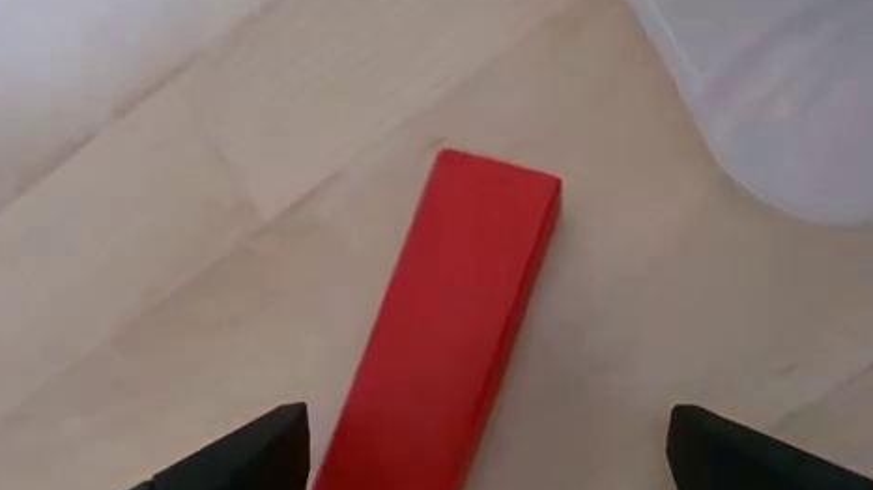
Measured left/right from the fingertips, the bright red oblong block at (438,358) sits 0.010m left.
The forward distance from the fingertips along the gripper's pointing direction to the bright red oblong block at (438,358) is 0.006m.
